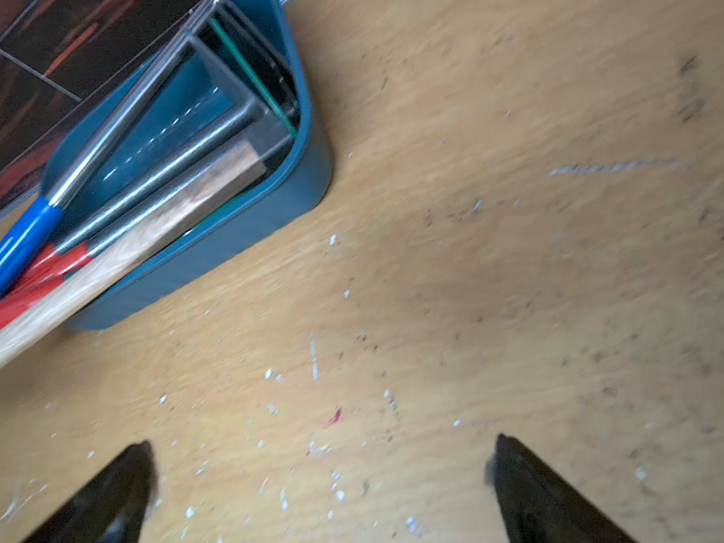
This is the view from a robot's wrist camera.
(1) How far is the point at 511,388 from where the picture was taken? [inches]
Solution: 8.6 inches
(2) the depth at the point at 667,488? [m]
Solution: 0.186 metres
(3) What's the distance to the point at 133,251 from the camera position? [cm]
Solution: 26.3 centimetres
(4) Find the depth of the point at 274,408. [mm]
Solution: 268 millimetres
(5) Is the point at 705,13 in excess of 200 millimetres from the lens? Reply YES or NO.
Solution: YES
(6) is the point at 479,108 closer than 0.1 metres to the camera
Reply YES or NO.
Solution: NO
